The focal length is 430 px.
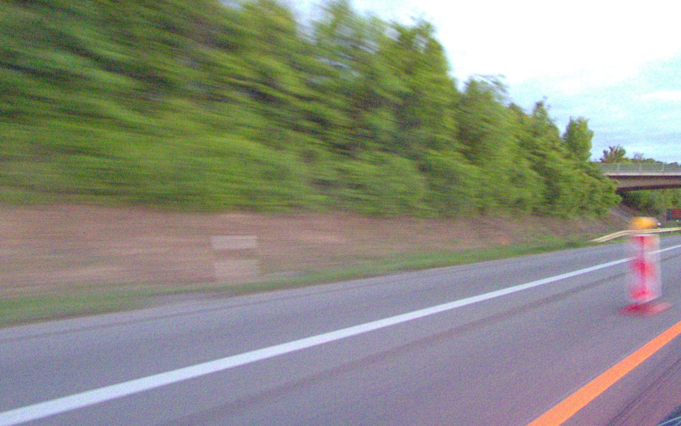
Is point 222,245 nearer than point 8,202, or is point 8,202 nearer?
point 8,202

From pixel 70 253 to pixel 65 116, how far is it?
447 centimetres

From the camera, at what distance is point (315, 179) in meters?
18.3

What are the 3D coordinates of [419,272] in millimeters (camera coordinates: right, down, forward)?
(2171, 1578, 12009)

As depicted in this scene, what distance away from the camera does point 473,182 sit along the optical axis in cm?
2491

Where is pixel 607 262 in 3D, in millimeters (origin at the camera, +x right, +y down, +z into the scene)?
(9067, 1636, 15281)

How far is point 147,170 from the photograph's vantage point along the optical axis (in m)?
11.6

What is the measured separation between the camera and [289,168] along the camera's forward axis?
1546cm

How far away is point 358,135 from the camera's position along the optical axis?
21684 mm

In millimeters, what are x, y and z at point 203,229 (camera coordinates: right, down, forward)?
(-4138, 471, 12832)

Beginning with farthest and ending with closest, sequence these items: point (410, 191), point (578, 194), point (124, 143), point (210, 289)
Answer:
point (578, 194) → point (410, 191) → point (124, 143) → point (210, 289)

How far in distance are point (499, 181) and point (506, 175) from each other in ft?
7.88

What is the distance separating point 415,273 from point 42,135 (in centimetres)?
1050

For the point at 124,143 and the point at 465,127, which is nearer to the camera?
the point at 124,143

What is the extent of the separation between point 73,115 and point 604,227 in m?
46.4

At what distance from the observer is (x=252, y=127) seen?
52.9ft

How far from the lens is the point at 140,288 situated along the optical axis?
895cm

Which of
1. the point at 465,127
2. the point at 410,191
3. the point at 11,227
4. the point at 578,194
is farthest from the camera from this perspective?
the point at 578,194

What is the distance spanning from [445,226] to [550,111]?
23851 millimetres

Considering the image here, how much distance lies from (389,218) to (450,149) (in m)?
7.93

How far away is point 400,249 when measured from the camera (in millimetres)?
17494

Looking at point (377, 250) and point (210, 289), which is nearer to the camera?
point (210, 289)

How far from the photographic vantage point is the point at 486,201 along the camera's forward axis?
27.2 metres
